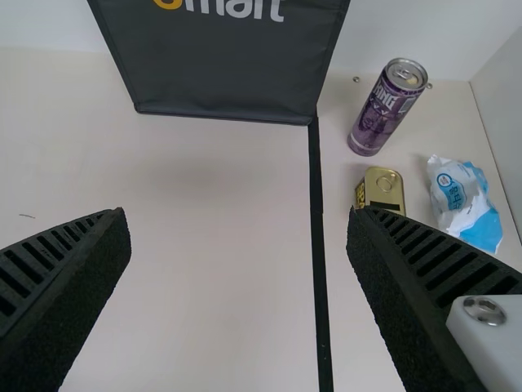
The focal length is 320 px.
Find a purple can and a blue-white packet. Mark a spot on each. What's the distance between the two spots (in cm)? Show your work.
Purple can: at (385, 109), depth ≈ 42.1 cm
Blue-white packet: at (465, 200), depth ≈ 43.4 cm
Difference in the image plane ≈ 16.7 cm
Depth difference = 43.4 − 42.1 = 1.3 cm
Distance = √(difference in the image plane² + depth difference²) = √(16.7² + 1.3²) = 16.8 cm
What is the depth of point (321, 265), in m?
0.438
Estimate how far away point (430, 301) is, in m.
0.069
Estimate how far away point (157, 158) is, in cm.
49.1
